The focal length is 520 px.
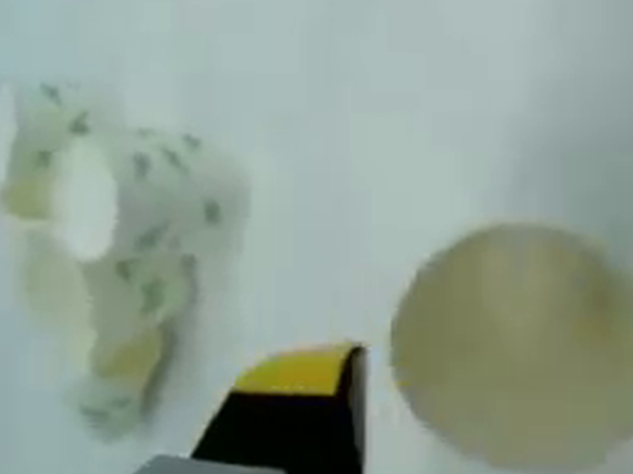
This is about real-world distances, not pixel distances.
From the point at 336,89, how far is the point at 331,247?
0.243ft

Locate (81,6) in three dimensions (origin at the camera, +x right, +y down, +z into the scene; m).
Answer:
(-0.185, -0.148, 0.329)

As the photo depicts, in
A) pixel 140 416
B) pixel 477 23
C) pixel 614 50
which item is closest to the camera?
pixel 614 50

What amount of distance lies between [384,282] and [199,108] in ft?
0.447

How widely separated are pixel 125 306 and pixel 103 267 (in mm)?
31

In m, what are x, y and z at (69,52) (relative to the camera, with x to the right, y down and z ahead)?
(-0.192, -0.116, 0.338)

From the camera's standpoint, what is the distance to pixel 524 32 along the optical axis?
0.191m

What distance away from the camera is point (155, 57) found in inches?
11.50

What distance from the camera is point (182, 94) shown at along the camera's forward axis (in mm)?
283

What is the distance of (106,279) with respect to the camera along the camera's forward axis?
225 mm

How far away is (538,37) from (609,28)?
0.101 ft

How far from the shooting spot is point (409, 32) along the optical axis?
0.216 m

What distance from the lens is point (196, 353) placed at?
30.5 centimetres

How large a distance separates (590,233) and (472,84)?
81 millimetres

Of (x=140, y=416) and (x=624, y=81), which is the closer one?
(x=624, y=81)

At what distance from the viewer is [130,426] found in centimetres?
32.8

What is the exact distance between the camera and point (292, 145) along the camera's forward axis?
25.2 centimetres

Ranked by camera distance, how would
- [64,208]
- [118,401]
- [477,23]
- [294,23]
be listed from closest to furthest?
[477,23]
[64,208]
[294,23]
[118,401]

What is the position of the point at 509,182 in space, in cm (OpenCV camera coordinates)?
(8.0, -2.2, 20.4)

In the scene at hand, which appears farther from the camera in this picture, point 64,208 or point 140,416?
point 140,416

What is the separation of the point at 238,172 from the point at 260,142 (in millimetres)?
20

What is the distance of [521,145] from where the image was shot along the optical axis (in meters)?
0.200
